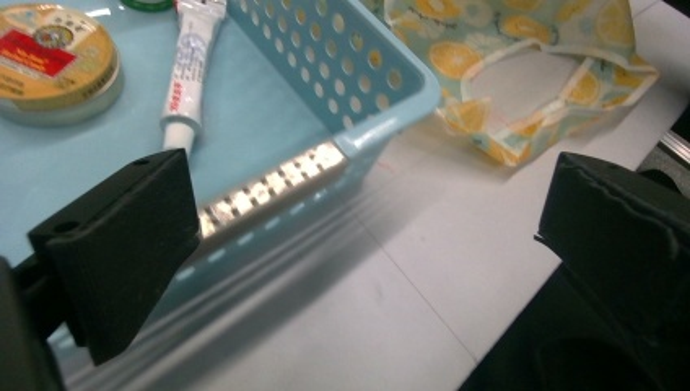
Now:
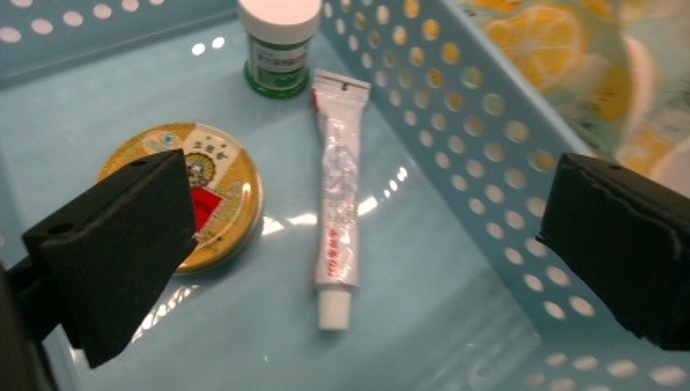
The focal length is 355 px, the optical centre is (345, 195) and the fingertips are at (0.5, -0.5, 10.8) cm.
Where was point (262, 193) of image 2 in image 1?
[119, 61]
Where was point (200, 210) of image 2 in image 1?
[56, 63]
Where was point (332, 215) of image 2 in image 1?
[179, 75]
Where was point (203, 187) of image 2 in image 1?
[61, 48]
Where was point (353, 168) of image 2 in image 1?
[202, 48]
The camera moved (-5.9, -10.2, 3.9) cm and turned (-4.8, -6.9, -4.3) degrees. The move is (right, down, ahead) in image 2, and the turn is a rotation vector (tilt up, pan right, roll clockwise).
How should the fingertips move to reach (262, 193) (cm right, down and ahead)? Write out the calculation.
Same point in image 1: (119, 61)
Lens distortion: small
Corrected for the turn = (119, 61) rotated by (4.8, 6.9, 4.3) degrees = (179, 21)
Shift in y = 21 − 193 = -172 px
Pixels from centre = 21 − 195 = -174 px
Depth = (focal length × move down − pixels from centre × move ahead) ÷ shift = (355 × (-10.2) − (-174) × 3.9) ÷ (-172) = (-3621 − (-678.6)) ÷ (-172) = -2942.4 ÷ (-172) = 17.1 cm
Right of the camera = (x − centre x) × depth ÷ focal length = (262 − 345) × 17.1 ÷ 355 = -4.0 cm
Down from the camera = (y − centre y) × depth ÷ focal length = (193 − 195) × 17.1 ÷ 355 = -0.1 cm
Offset = (right, down, depth) − fingertips = (-4.0, -0.1, 17.1) − (0.5, -0.5, 10.8) = (-4.5, 0.4, 6.3) cm
Between the fingers? no
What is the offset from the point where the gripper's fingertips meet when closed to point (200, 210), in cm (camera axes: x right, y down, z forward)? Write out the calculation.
Same point in image 1: (56, 63)
Lens distortion: small
Corrected for the turn = (56, 63) rotated by (4.8, 6.9, 4.3) degrees = (123, 22)
Shift in y = 22 − 210 = -188 px
Pixels from centre = 22 − 195 = -173 px
Depth = (focal length × move down − pixels from centre × move ahead) ÷ shift = (355 × (-10.2) − (-173) × 3.9) ÷ (-188) = (-3621 − (-674.7)) ÷ (-188) = -2946.3 ÷ (-188) = 15.7 cm
Right of the camera = (x − centre x) × depth ÷ focal length = (200 − 345) × 15.7 ÷ 355 = -6.4 cm
Down from the camera = (y − centre y) × depth ÷ focal length = (210 − 195) × 15.7 ÷ 355 = 0.7 cm
Offset = (right, down, depth) − fingertips = (-6.4, 0.7, 15.7) − (0.5, -0.5, 10.8) = (-6.9, 1.2, 4.9) cm
Between the fingers? no
